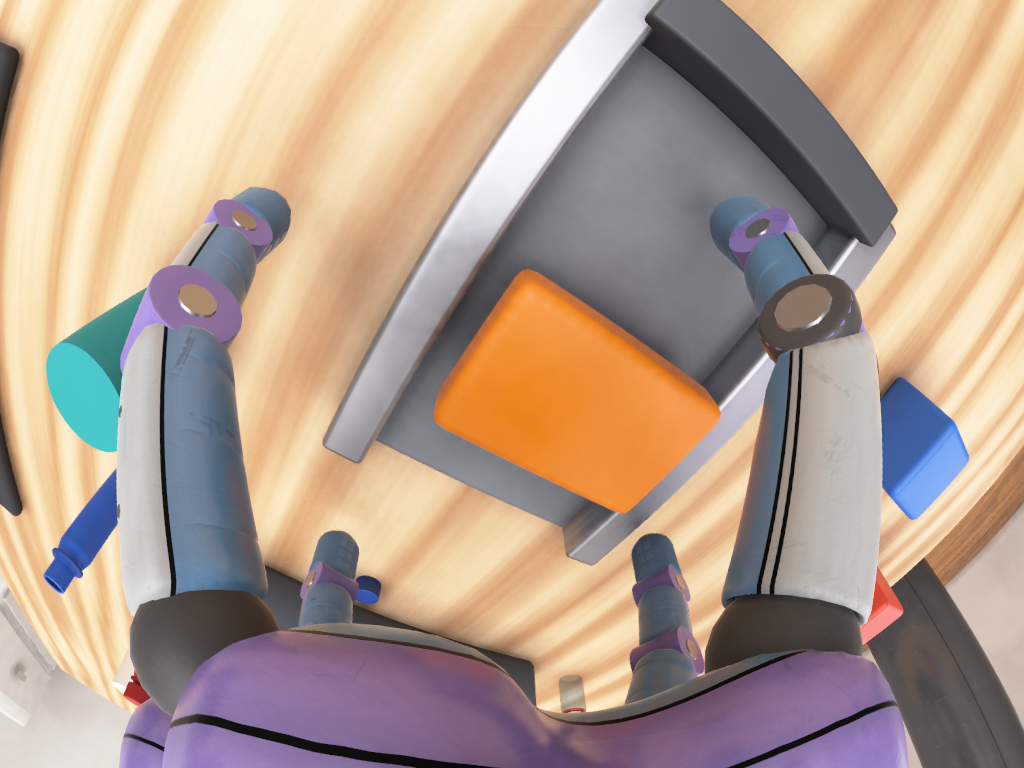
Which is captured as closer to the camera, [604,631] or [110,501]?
[110,501]

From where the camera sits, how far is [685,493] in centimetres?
23.8

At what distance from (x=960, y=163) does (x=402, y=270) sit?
29.5 cm

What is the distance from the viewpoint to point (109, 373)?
0.105 m

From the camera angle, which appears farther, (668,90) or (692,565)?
(692,565)

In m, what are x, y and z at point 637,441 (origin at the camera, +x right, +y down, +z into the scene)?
(0.044, 0.020, 0.157)

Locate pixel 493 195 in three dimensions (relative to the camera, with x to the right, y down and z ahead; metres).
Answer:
(-0.006, -0.059, 0.135)

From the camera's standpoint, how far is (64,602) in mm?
354

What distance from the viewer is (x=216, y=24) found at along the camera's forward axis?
0.380 feet

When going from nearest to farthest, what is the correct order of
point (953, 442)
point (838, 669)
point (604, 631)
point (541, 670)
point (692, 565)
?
point (838, 669) < point (953, 442) < point (692, 565) < point (604, 631) < point (541, 670)

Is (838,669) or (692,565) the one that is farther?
(692,565)

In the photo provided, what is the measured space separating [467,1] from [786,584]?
18.6cm

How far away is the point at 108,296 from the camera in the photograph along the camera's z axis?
170 mm

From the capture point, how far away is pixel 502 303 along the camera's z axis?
0.462ft

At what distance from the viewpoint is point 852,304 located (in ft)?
0.218

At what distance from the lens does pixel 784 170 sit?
0.143 meters

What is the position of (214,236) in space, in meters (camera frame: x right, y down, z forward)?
(-0.070, -0.035, 0.089)

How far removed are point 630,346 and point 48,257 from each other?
302mm

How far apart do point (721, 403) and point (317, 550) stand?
0.192 meters

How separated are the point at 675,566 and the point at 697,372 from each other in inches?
3.49

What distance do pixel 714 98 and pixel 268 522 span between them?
12.28 inches

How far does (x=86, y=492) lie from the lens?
0.791 feet

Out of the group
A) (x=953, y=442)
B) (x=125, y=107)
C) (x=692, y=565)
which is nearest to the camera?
(x=125, y=107)
